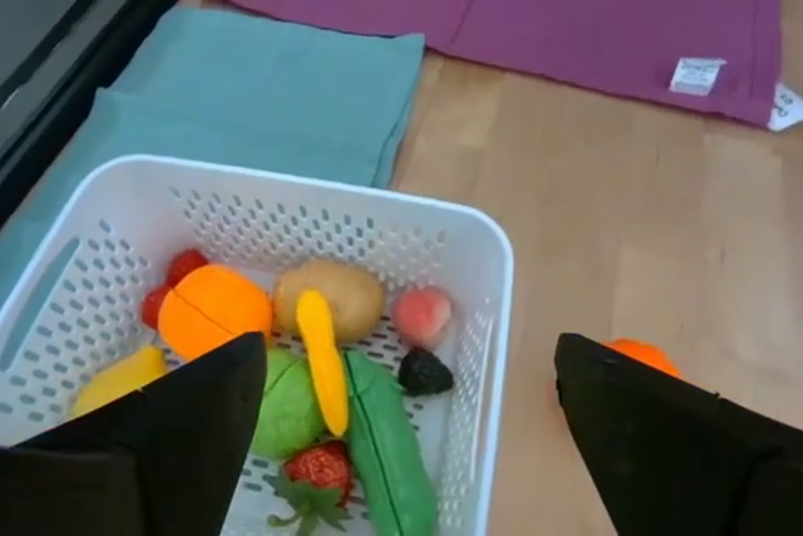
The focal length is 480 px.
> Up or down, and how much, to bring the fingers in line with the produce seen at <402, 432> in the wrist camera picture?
down 8.5 cm
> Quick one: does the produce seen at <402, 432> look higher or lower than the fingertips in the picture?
lower
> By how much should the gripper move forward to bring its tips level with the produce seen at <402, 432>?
8.2 cm
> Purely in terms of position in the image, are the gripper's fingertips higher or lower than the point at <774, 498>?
higher
